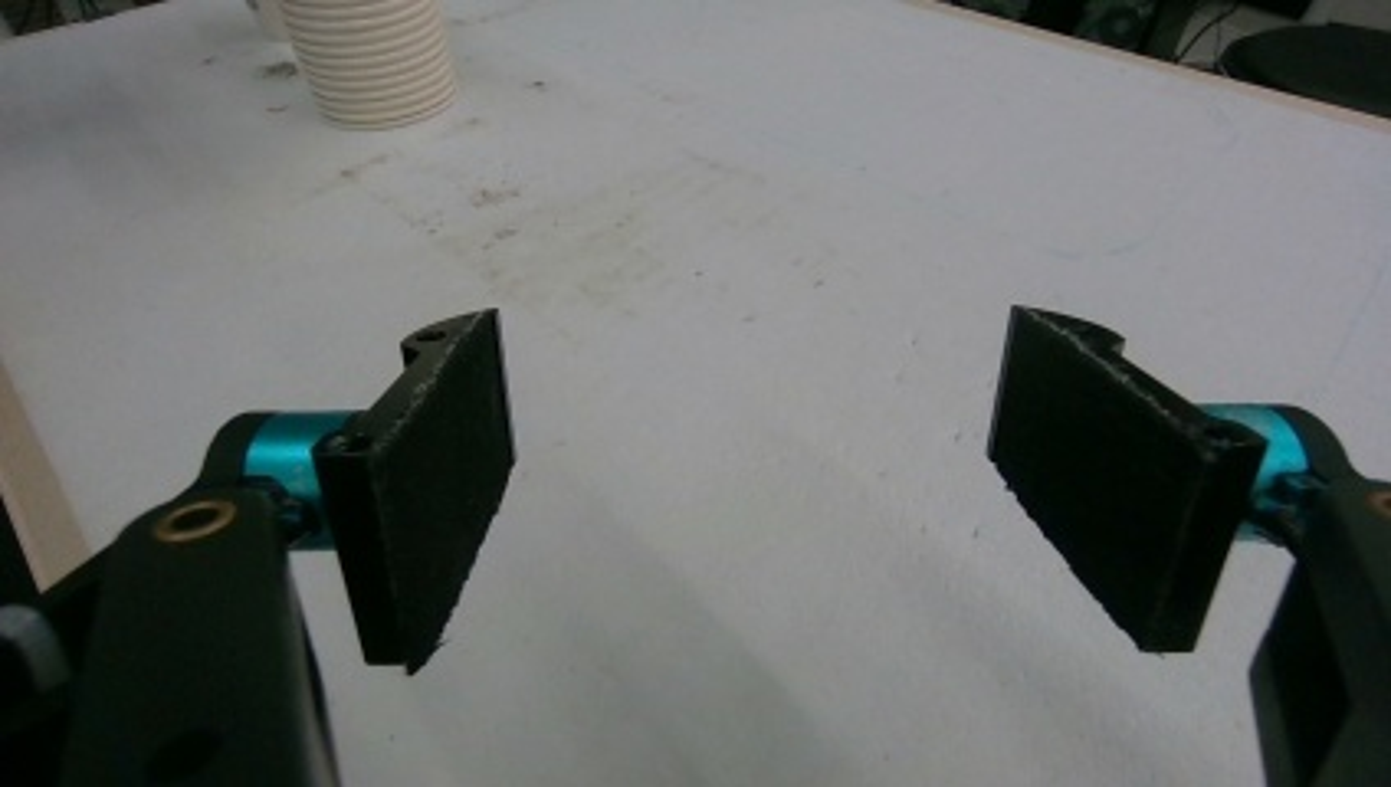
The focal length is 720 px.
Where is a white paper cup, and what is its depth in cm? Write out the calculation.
Location: (369, 44)
Endpoints: (300, 63), (451, 63)
Size in the image = 451 − 300 = 151 px
Actual size ≈ 7.1 cm
Depth = focal length × actual size / size in the image = 720 × 7.1 / 151 = 33.9 cm
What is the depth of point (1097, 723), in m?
0.15
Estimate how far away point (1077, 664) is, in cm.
16.3
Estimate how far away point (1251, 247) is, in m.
0.27
